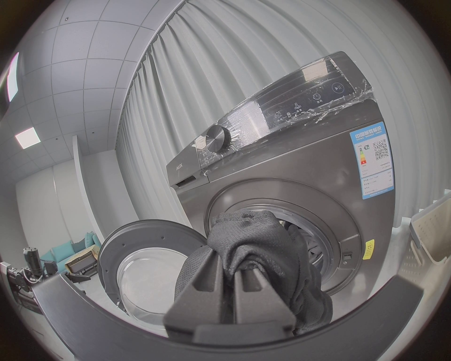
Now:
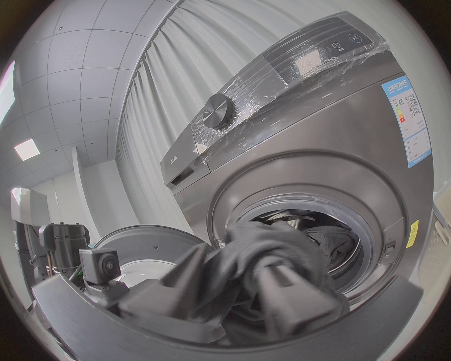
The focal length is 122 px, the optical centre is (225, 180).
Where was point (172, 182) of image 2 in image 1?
[176, 185]
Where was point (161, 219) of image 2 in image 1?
[159, 211]
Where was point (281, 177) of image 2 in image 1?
[260, 192]
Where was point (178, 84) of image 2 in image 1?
[182, 83]
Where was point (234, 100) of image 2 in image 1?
[230, 132]
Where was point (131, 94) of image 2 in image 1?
[135, 87]
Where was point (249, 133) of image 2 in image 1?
[239, 159]
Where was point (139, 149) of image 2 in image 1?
[141, 142]
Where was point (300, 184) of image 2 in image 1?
[273, 199]
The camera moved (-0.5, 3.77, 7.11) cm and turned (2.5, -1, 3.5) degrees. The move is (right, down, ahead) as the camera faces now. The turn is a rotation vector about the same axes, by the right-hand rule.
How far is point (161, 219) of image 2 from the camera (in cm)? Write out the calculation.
Match in image 1: (159, 211)
Lens distortion: too large to triangulate
Depth ≈ 177.9 cm
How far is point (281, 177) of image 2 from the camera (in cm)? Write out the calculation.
Match in image 1: (260, 192)
Lens distortion: small
With the camera's turn undone = (260, 192) rotated by (-2.5, 1, -3.5) degrees = (263, 195)
Disparity in x = 263 − 281 = -18 px
Pixels from centre = 263 − 225 = 38 px
Depth = (focal length × move right − pixels from centre × move ahead) ÷ disparity = (122 × (-0.5) − 38 × 7.11) ÷ (-18) = (-61 − 270.18) ÷ (-18) = -331.18 ÷ (-18) = 18.4 cm
